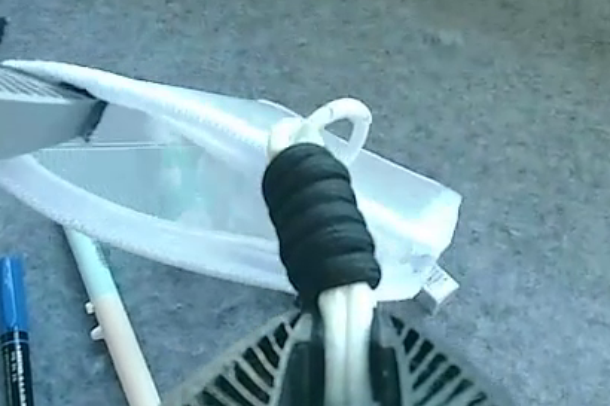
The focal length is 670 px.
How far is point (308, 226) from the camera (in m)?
0.129
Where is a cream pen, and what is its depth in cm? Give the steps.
Location: (113, 321)
Edges: (93, 328), (127, 315)
Apparent size = √((127 - 93)² + (328 - 315)²) = 36 px
Actual size ≈ 1.6 cm
Depth = focal length × actual size / apparent size = 670 × 1.6 / 36 = 29.8 cm
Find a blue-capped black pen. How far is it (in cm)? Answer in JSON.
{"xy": [15, 372], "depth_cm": 28.3}
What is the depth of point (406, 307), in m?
0.331
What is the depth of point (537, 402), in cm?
31.3
